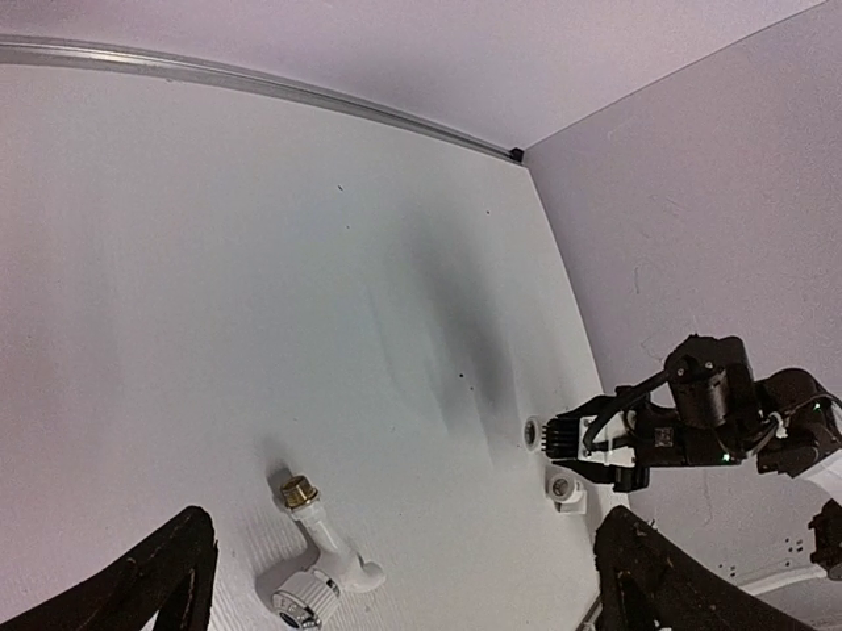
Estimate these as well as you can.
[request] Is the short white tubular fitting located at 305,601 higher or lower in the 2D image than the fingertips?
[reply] Lower
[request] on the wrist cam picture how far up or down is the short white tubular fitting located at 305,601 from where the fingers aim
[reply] 0.177 meters down
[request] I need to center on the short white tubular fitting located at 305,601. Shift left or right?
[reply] Left
